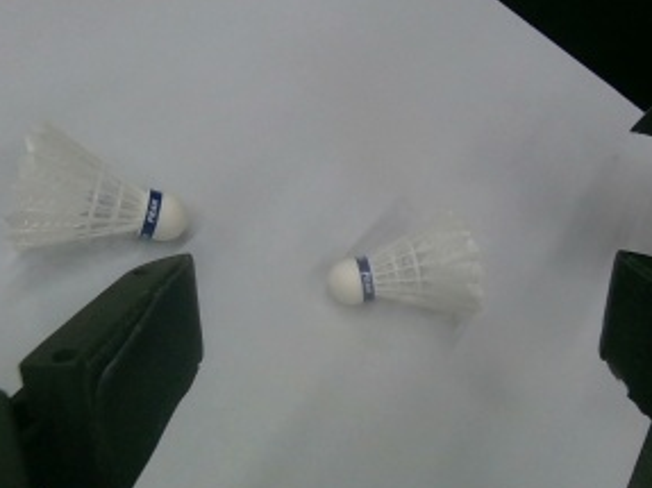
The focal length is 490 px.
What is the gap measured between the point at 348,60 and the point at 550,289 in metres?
0.225

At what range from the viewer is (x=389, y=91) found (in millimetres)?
374

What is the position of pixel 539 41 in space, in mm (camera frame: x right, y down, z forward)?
(201, -191, 453)

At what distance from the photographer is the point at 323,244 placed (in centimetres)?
30.0

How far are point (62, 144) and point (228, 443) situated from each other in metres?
0.160

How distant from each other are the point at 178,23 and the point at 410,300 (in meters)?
0.252

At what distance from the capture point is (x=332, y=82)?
0.363m

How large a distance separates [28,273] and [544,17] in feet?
1.909

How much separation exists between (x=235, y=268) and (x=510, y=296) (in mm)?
175

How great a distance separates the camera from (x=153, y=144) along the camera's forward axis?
0.302 metres

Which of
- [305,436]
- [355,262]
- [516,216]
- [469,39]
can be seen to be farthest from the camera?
[469,39]

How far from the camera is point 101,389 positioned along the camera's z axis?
6.4 cm

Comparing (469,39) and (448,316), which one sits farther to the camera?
(469,39)

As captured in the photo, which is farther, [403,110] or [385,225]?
[403,110]

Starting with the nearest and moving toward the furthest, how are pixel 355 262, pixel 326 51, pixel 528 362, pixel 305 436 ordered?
pixel 305 436
pixel 355 262
pixel 528 362
pixel 326 51

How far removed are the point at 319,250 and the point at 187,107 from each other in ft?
0.416

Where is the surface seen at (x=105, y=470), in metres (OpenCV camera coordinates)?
(-0.028, 0.029, 0.064)

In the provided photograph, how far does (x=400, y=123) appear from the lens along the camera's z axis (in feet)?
1.185

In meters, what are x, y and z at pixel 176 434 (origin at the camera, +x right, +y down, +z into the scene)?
(-0.070, 0.089, 0.233)

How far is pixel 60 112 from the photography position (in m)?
0.296

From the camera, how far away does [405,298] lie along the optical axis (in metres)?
0.272

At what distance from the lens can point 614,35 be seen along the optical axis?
23.08 inches

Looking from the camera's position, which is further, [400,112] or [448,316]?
[400,112]
